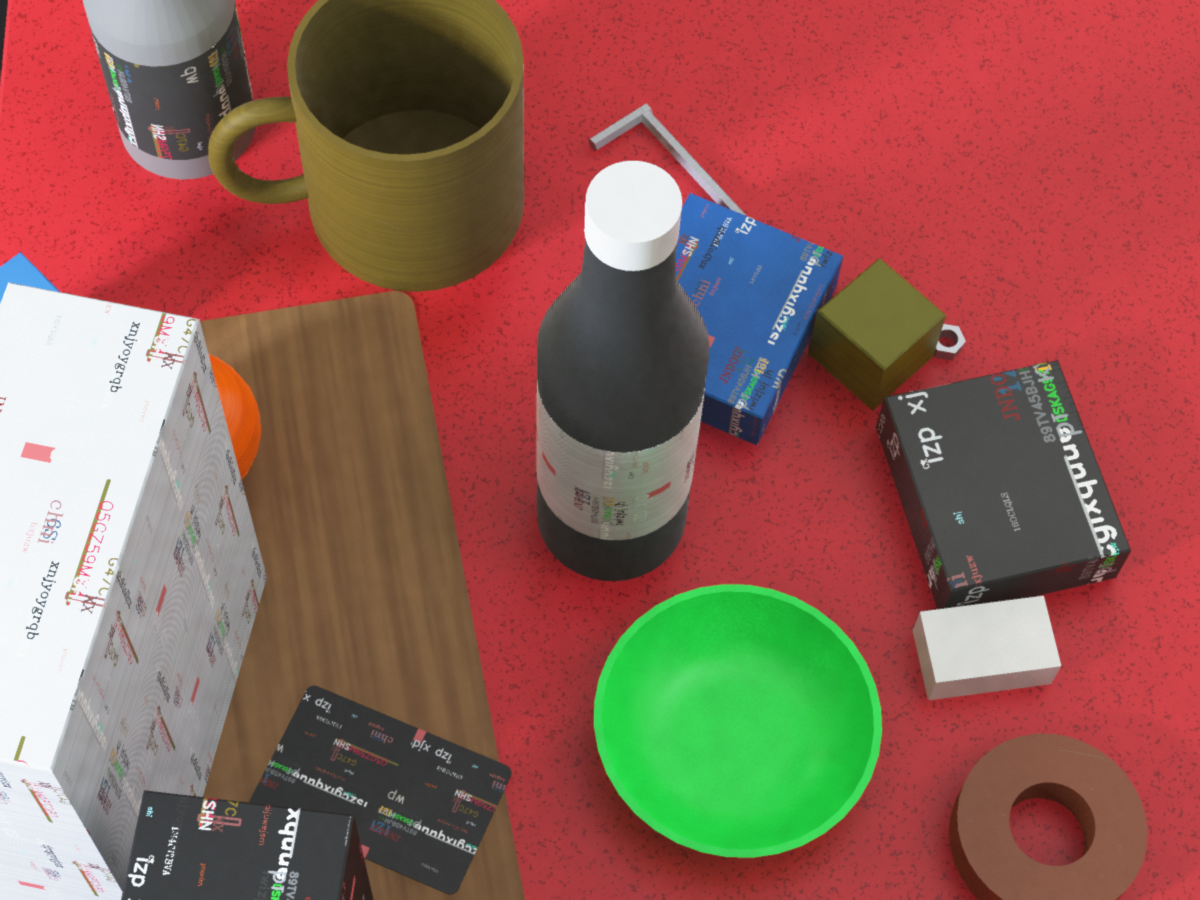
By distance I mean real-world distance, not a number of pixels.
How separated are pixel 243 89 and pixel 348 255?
0.084m

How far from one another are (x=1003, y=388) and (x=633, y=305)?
9.18 inches

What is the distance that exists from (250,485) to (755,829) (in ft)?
0.802

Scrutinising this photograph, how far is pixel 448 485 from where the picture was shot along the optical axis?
0.931 meters

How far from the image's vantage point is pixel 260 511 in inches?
36.31

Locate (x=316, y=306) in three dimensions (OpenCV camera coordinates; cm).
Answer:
(-11.8, -6.0, 96.4)

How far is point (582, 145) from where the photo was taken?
39.56 inches

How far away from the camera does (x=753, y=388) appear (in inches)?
36.43

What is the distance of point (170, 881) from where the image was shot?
2.250ft

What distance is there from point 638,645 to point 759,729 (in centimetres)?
5.7

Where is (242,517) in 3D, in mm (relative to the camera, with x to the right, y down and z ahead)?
(-130, 25, 844)

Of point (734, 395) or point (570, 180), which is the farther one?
point (570, 180)

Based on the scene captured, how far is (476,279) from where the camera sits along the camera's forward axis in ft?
3.194

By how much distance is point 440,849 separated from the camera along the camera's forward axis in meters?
0.862

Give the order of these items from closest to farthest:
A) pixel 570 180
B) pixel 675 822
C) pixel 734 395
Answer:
pixel 675 822 < pixel 734 395 < pixel 570 180

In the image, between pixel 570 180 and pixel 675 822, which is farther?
pixel 570 180

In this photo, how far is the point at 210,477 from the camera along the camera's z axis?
78.1 centimetres
